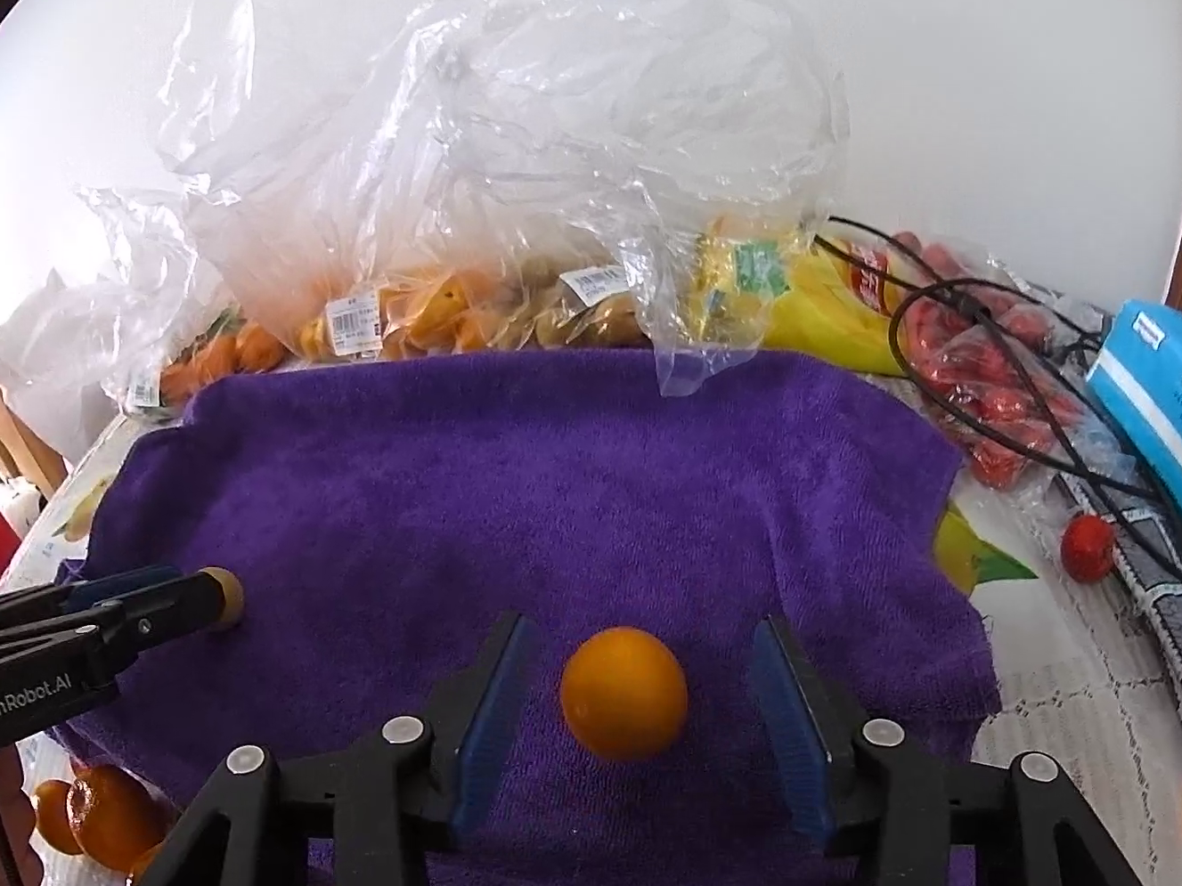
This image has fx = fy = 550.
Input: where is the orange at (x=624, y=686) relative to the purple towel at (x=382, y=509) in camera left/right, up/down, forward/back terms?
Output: Right: 0.106 m; down: 0.037 m; back: 0.092 m.
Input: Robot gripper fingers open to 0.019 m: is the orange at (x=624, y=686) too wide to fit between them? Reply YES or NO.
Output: YES.
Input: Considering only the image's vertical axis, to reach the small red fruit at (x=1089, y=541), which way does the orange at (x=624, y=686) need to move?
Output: Up.
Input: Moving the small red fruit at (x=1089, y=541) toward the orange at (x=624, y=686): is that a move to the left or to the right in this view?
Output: Left.
